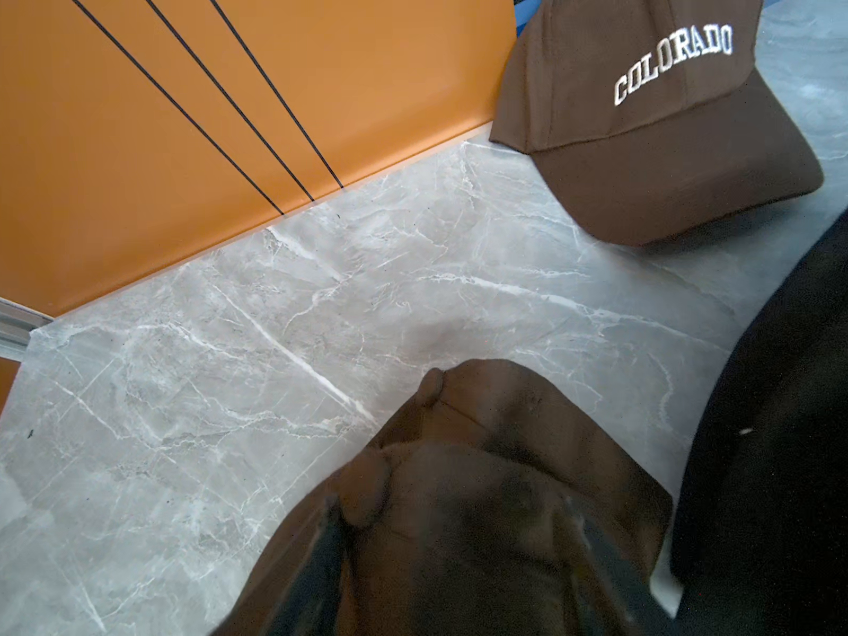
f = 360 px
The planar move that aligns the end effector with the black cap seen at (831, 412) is 11.2 cm right and 1.6 cm up.
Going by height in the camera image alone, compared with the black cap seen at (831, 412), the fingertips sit lower.
